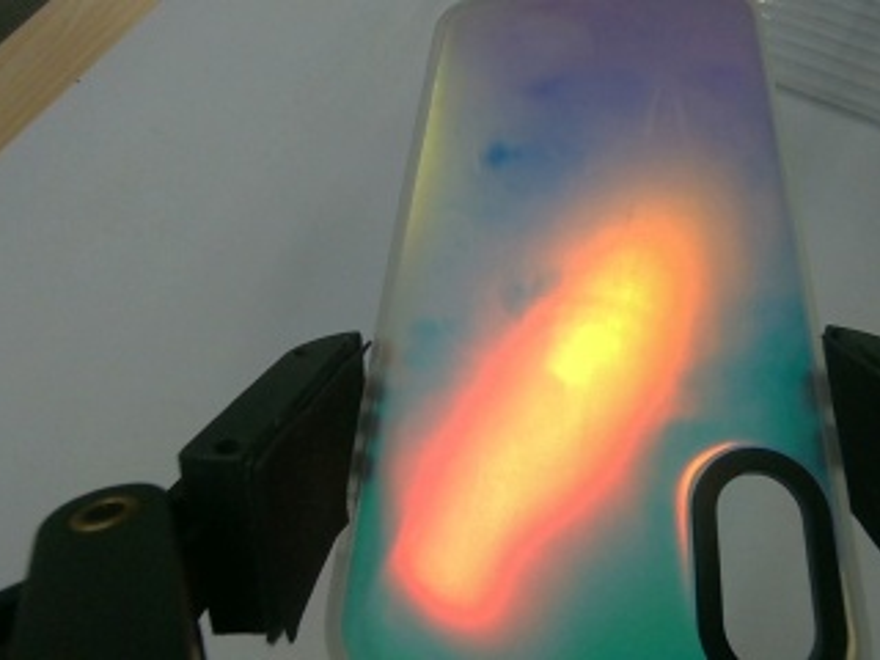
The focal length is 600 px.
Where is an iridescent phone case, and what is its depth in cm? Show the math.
Location: (589, 372)
Edges: (380, 329), (809, 329)
Apparent size = 809 - 380 = 429 px
Physical size: about 6.3 cm
Depth = focal length * physical size / apparent size = 600 * 6.3 / 429 = 8.8 cm
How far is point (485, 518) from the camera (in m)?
0.08
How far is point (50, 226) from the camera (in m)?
0.28
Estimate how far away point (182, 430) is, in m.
0.23
